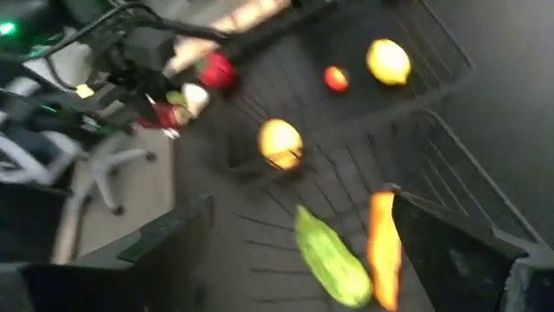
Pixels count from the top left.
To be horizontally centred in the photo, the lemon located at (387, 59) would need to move left.
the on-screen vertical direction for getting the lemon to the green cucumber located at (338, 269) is down
